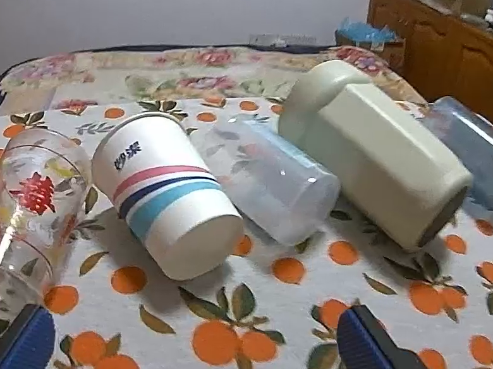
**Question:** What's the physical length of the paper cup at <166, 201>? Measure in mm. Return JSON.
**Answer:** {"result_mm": 102}

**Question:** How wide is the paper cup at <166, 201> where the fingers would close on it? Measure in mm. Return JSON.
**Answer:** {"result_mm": 56}

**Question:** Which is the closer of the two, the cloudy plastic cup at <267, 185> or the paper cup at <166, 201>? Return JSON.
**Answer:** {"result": "paper cup"}

